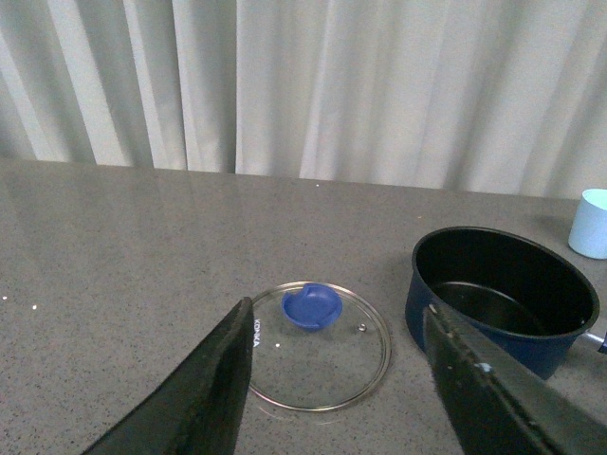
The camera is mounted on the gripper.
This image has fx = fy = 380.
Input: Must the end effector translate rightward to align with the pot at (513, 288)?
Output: Yep.
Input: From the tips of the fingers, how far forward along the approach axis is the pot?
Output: About 0.277 meters.
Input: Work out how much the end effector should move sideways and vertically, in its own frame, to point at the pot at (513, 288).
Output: 0.243 meters right and 0.212 meters down.
